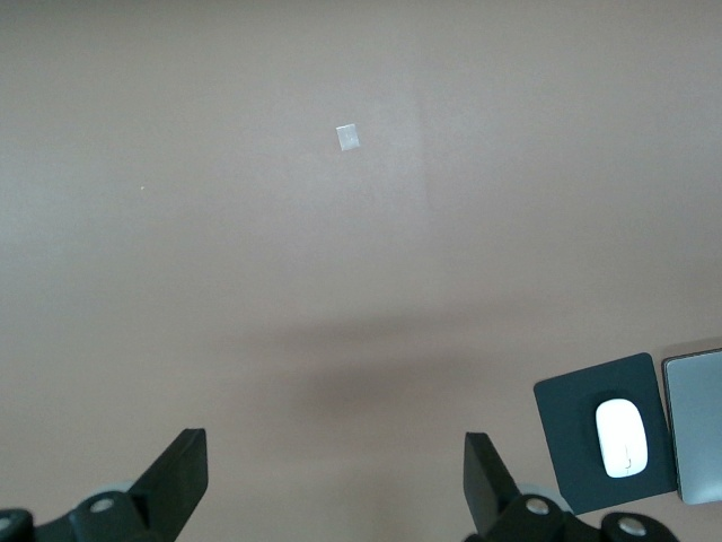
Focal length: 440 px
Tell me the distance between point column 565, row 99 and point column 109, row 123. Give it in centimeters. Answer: 58.4 cm.
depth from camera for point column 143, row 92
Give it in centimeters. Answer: 55.7 cm.
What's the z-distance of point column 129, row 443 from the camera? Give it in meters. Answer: 0.622 m.
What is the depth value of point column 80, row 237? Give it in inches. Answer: 23.0 in.
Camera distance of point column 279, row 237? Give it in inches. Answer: 22.7 in.
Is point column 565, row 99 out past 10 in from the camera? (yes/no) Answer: Yes.
